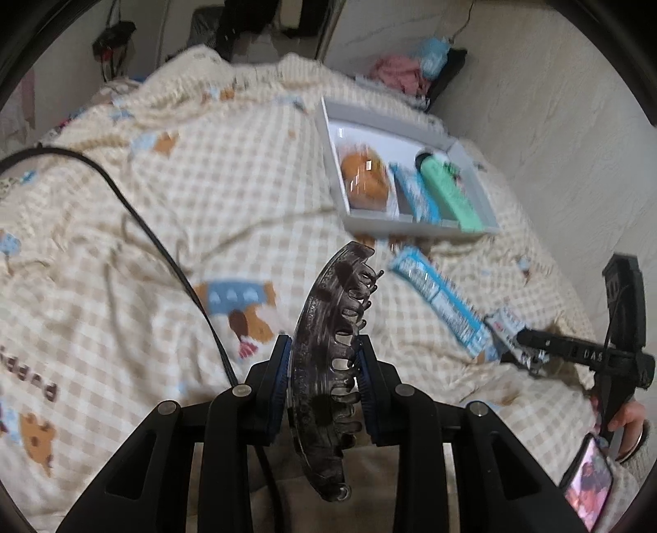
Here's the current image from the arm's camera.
Operator: what depth is the orange bun at pixel [365, 184] at
Robot: 23.7 centimetres.
Operator: what depth is the blue bar at pixel [412, 196] at
Robot: 26.2 centimetres.
Operator: what depth is the point at [485, 322] at
Robot: 24.4 centimetres.
Operator: what depth is the point at [339, 375] at
Robot: 9.9 centimetres.
